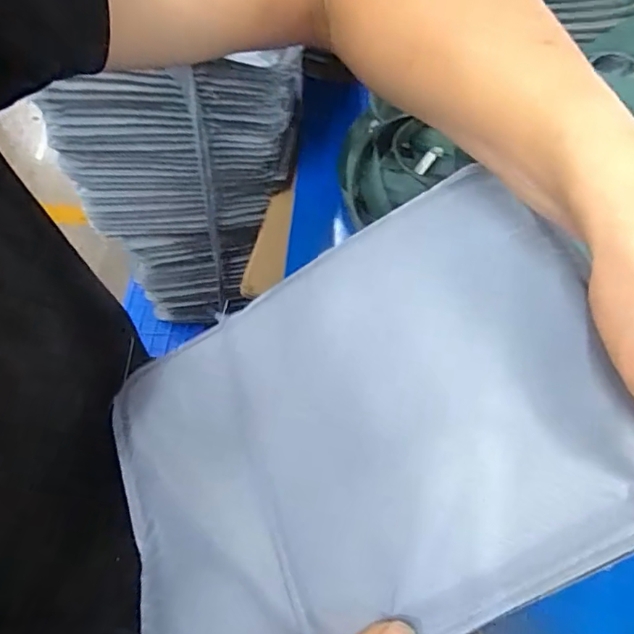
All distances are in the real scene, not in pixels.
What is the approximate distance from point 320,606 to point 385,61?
0.273m

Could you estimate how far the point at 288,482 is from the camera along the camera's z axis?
0.882ft

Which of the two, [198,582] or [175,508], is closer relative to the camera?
[198,582]

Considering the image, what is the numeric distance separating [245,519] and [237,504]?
11 mm

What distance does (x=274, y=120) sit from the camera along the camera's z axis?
2.075ft

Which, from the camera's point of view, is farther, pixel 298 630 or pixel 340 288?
pixel 340 288

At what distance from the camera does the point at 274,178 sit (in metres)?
0.690

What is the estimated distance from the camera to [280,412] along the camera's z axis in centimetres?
29.5

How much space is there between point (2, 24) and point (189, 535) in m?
0.243

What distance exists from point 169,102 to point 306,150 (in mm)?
250

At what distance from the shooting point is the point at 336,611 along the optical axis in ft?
0.723

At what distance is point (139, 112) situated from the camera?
0.643 meters

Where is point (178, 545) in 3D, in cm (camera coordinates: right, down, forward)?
(-7.2, 12.4, 27.8)

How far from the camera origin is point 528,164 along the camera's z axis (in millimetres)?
231

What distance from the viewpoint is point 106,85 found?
2.049ft

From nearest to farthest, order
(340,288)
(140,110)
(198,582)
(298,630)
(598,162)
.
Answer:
(598,162) < (298,630) < (198,582) < (340,288) < (140,110)

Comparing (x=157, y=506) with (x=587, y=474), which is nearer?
(x=587, y=474)

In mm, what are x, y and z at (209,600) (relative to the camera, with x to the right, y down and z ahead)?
(-51, 141, 251)

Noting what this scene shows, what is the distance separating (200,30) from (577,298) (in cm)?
23.3

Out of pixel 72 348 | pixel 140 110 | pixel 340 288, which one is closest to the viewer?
pixel 72 348

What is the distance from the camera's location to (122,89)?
62.3 centimetres

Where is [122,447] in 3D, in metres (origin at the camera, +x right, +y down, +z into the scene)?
(-0.117, 0.083, 0.329)

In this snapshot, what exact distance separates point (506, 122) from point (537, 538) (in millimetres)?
182
